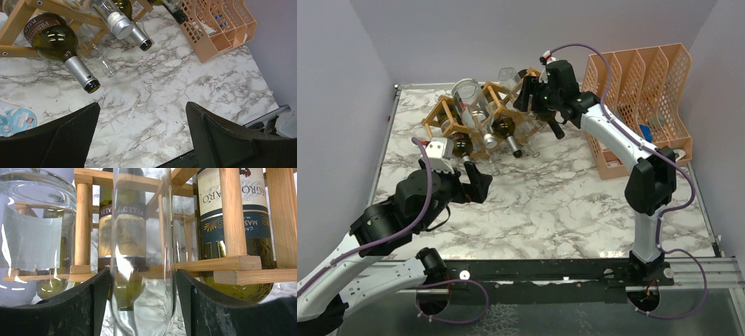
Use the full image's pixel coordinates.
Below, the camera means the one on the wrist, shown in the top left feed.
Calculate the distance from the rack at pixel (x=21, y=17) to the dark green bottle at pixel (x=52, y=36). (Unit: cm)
About 4.4 cm, straight-line.

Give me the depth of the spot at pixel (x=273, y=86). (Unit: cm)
That's 71.1 cm.

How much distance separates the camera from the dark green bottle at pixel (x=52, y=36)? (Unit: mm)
It's roughly 252 mm from the lens.

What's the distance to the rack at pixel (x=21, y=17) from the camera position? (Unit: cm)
Looks like 22.0 cm.

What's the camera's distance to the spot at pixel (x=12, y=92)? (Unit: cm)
It's roughly 35.8 cm from the lens.

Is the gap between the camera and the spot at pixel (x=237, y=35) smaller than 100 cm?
Yes.

